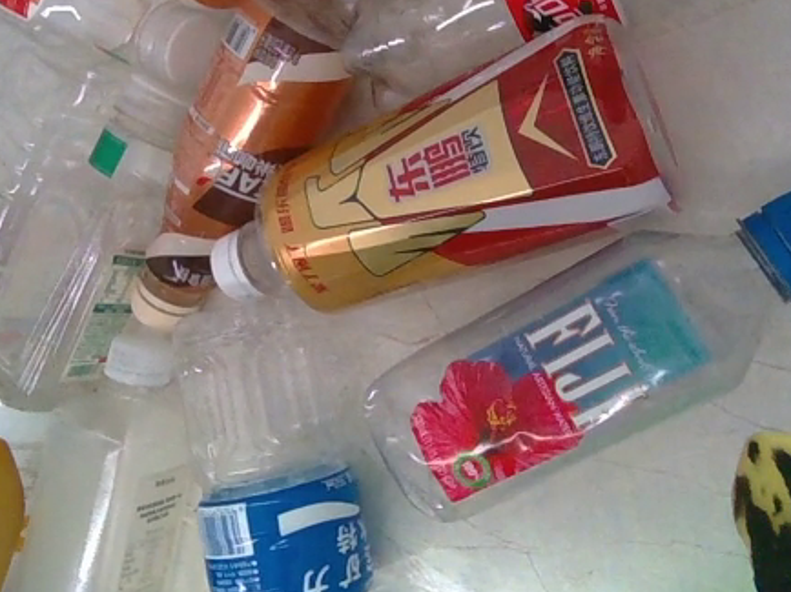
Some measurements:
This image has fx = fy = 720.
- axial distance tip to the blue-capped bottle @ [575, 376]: 10 centimeters
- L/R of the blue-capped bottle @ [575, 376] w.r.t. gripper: right
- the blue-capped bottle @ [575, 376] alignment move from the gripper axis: right by 6 centimeters, then down by 7 centimeters
